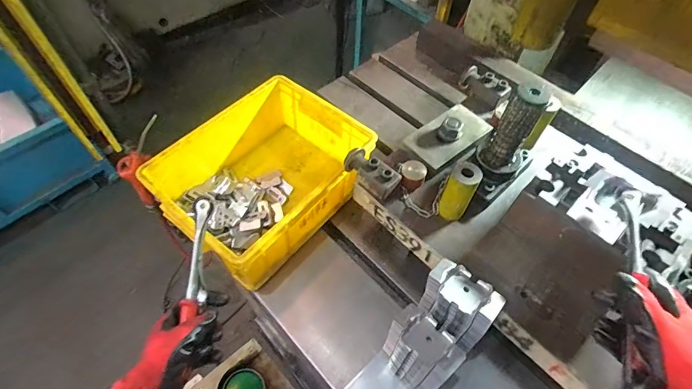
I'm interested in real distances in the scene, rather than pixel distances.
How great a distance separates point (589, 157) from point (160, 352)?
60.7 centimetres

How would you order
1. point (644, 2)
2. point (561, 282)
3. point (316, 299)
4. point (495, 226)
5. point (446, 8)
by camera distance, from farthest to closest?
point (446, 8)
point (316, 299)
point (495, 226)
point (561, 282)
point (644, 2)

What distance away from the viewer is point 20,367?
1.656 metres

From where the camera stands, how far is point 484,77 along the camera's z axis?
28.91 inches

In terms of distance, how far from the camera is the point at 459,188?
0.534m

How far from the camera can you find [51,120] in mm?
1600

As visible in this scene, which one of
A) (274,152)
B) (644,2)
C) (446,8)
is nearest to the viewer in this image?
(644,2)

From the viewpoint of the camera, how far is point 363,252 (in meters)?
0.700

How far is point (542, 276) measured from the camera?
1.767 ft

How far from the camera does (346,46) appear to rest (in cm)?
200.7

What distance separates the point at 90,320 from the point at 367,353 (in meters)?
1.753

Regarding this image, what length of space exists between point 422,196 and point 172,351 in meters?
0.410

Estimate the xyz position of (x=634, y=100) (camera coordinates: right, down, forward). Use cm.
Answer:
(81.8, -26.8, 108.2)

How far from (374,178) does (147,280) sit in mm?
1712

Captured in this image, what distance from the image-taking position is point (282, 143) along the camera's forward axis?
0.826 meters

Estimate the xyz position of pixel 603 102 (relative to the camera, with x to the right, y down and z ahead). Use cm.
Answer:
(73.7, -26.4, 109.3)

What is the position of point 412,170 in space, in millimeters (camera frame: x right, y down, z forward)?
(107, -39, 608)

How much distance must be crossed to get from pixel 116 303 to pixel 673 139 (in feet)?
7.368

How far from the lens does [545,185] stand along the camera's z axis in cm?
51.5

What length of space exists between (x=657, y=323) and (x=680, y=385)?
51 mm

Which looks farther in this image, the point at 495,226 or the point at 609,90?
the point at 609,90

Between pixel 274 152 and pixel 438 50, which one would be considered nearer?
pixel 274 152
